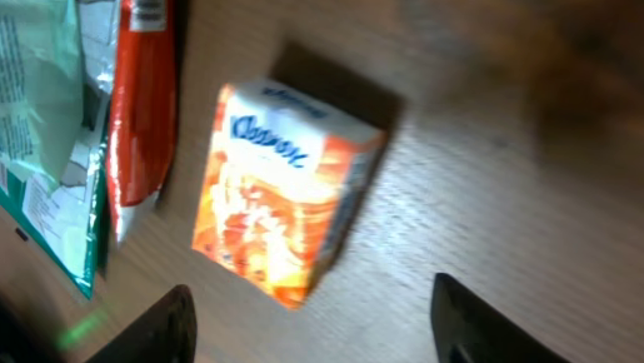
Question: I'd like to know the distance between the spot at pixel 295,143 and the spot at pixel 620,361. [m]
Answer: 0.120 m.

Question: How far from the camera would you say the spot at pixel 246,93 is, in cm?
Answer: 13.2 cm.

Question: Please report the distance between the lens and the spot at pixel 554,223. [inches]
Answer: 4.9 in.

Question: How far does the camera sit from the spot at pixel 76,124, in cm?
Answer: 19.3 cm.

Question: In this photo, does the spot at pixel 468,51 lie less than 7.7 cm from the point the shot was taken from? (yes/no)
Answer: No.

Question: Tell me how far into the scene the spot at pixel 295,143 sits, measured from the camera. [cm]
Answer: 12.6 cm.

